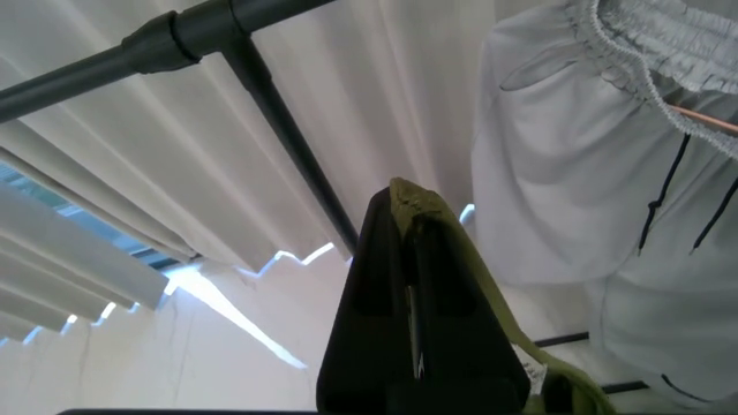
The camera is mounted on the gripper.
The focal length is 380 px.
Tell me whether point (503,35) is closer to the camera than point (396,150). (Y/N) Y
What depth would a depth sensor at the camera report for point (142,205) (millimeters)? 1297 millimeters
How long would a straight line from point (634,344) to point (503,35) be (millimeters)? 627 millimeters
